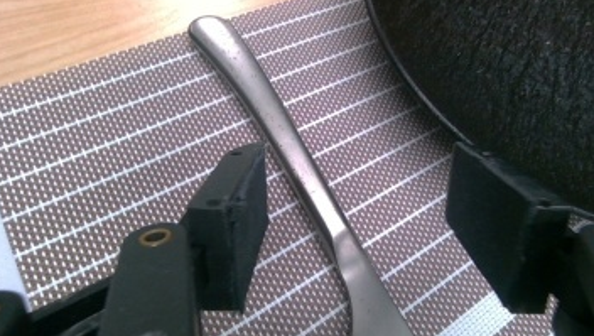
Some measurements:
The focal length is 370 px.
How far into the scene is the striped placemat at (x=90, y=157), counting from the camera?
0.132 metres
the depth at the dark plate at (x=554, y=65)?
0.165 metres
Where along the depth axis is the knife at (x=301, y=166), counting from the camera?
0.135 metres
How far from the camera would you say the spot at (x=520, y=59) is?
0.163 metres
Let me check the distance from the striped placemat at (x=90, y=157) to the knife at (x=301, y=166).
0.074 metres
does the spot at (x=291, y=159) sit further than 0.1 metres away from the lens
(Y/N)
Y
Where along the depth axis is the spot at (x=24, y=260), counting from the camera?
0.116 metres
